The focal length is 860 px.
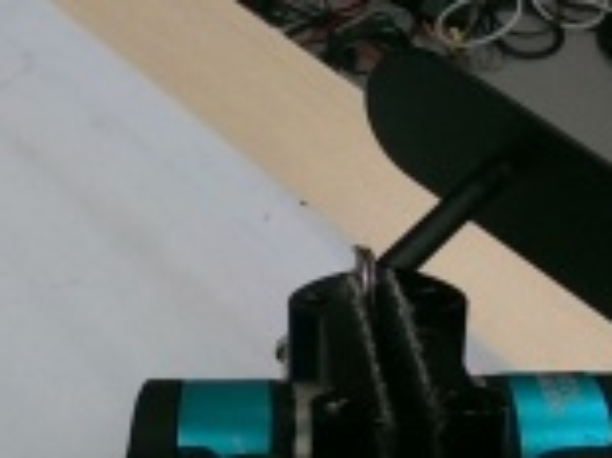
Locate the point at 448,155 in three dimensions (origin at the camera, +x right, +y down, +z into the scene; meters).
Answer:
(0.022, -0.011, 0.134)

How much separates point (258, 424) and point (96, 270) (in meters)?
0.254

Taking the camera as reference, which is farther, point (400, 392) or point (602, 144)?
point (602, 144)

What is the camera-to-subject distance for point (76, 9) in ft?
1.367

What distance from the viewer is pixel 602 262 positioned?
125 mm

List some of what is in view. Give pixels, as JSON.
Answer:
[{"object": "thin metal ring", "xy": [361, 262]}]

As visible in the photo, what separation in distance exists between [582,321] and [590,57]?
119.1 centimetres

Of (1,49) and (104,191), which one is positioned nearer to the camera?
(104,191)

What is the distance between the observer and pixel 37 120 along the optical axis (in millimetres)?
370

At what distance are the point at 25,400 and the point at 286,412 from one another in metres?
0.232

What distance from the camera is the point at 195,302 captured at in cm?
32.2

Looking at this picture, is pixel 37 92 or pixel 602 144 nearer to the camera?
pixel 37 92

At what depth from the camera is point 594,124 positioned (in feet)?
4.424

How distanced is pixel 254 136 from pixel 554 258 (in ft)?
0.850

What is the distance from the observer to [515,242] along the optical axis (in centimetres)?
13.3

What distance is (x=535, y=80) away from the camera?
4.559 feet

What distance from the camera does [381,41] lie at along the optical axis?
4.473ft

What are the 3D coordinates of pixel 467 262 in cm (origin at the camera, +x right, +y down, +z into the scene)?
(6.3, 1.4, 34.1)
